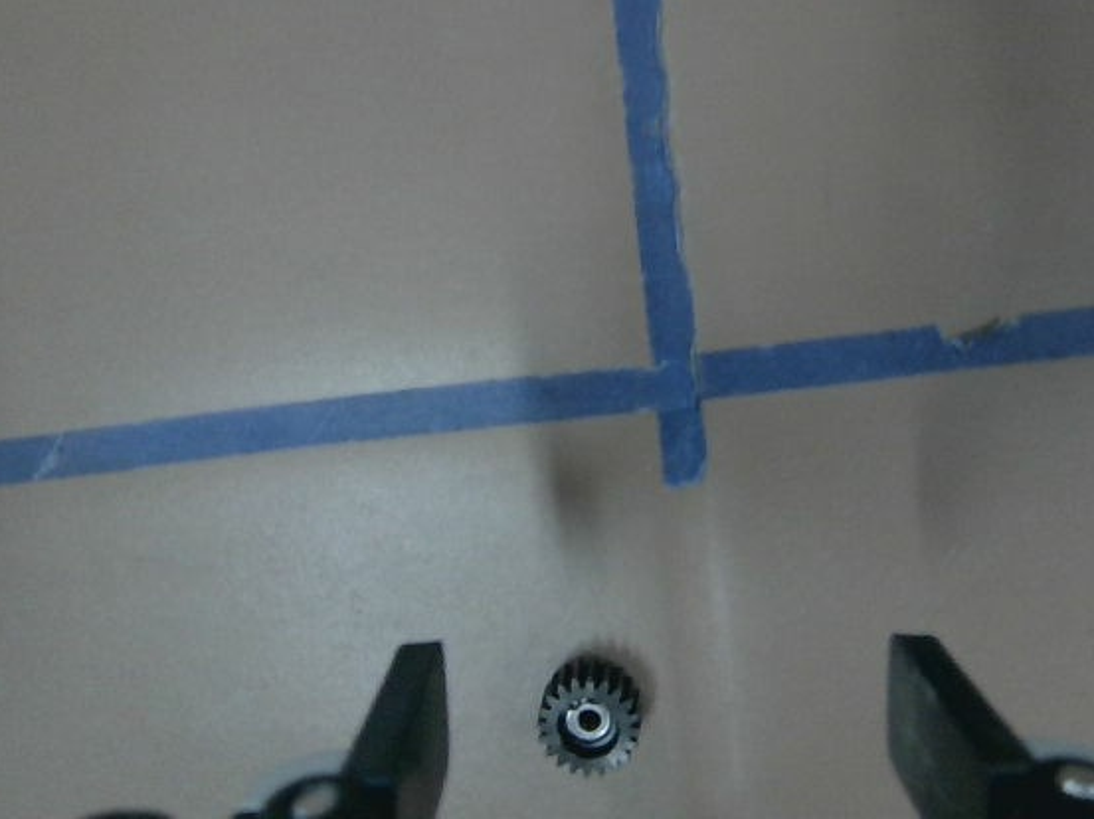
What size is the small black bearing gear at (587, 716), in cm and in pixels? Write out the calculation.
Real size ≈ 2.1 cm
Edge pixels: (539, 716), (639, 716)
Apparent size = 639 − 539 = 100 px
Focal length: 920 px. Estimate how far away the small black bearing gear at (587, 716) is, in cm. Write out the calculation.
Depth = focal length × real size ÷ apparent size = 920 × 2.1 ÷ 100 = 19.3 cm
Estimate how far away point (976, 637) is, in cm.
19.6
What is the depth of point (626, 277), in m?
0.193
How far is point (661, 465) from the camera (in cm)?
19.7
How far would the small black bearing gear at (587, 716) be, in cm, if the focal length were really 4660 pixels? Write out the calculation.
Depth = focal length × real size ÷ apparent size = 4660 × 2.1 ÷ 100 = 97.9 cm
